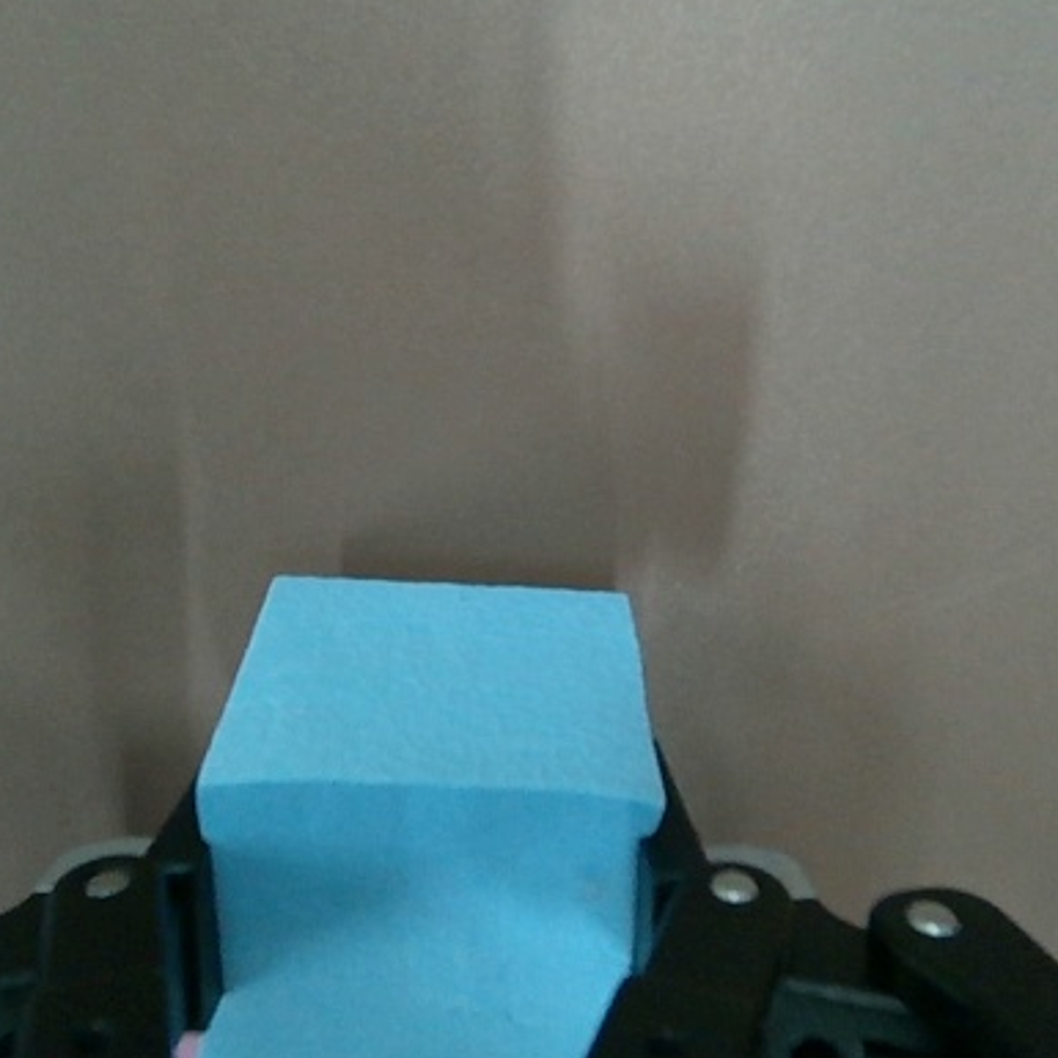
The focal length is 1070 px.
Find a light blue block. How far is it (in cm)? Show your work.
Position in the image: (432, 784)
Edges: (201, 825), (655, 825)
Size in pixels = 655 − 201 = 454 px
Actual size ≈ 5.3 cm
Distance = focal length × actual size ÷ size in pixels = 1070 × 5.3 ÷ 454 = 12.5 cm
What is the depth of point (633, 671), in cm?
15.2
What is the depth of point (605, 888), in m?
0.13
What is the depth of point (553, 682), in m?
0.15
